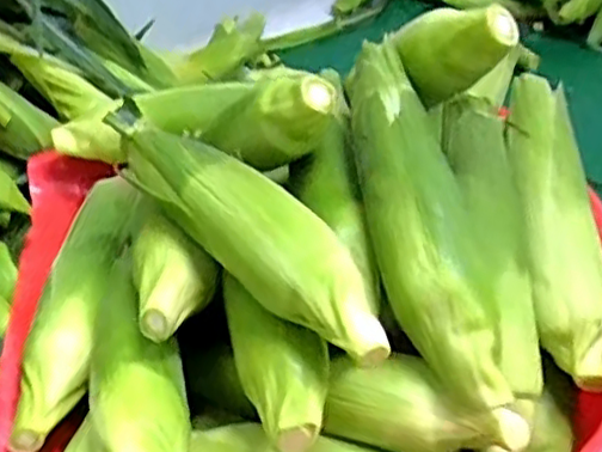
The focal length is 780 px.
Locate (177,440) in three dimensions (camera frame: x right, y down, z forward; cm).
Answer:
(-6.7, 11.6, 42.2)

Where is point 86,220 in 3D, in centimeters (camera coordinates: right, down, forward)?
(-17.1, -0.4, 61.7)

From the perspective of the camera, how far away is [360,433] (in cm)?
46.7

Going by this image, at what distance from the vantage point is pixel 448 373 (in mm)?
441

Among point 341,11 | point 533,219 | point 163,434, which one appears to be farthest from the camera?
point 341,11

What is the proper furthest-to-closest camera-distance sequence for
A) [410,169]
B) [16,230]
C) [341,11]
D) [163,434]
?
[341,11] → [16,230] → [410,169] → [163,434]

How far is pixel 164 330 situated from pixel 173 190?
0.085 m

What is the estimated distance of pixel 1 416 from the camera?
51.9 cm

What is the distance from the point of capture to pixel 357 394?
1.491ft

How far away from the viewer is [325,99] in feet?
1.591

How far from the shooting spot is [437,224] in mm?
461

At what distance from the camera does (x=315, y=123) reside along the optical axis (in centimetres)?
48.8

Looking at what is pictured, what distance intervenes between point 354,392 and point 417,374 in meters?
0.038

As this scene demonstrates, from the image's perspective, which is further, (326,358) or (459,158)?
(459,158)

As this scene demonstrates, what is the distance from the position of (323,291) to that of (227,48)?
77.1cm

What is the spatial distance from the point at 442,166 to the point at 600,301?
13.2 centimetres

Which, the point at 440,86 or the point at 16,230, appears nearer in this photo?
the point at 440,86

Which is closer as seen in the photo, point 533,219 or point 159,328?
point 159,328

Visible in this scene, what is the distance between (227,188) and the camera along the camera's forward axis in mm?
448

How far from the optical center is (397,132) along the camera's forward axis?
0.488 m

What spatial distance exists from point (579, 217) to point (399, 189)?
15.1cm

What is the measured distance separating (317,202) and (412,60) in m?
0.117

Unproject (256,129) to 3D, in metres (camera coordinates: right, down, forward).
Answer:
(-0.030, -0.064, 0.522)
